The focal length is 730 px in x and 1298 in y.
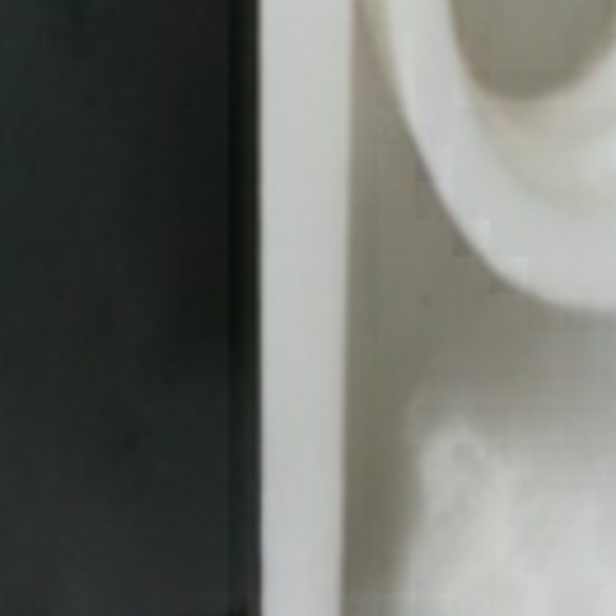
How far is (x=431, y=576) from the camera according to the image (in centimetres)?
8.6

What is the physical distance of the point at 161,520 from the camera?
0.102m

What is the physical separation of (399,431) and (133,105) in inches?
1.55

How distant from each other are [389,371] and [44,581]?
55 millimetres

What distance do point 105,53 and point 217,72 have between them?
0.014 m

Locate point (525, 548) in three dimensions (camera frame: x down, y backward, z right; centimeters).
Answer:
(1.5, -8.6, 2.4)

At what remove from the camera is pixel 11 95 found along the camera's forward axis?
0.295ft

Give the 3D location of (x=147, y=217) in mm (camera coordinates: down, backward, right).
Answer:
(-7, -93, -21)

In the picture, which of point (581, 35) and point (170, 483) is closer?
point (581, 35)

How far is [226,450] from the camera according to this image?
10.0 centimetres

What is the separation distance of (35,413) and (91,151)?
23 mm

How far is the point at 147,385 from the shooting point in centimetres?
9.8

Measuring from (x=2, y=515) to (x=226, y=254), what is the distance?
0.128ft

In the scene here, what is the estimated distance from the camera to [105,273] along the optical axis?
9.5cm

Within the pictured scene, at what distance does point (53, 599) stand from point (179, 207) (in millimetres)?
38

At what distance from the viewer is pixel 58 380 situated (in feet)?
0.320

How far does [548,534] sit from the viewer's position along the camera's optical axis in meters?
0.086

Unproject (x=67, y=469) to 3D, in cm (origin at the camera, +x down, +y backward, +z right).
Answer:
(1.3, -10.0, -3.3)

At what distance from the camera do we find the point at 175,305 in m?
0.096

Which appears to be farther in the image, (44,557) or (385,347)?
(44,557)

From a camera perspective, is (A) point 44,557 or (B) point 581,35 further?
(A) point 44,557
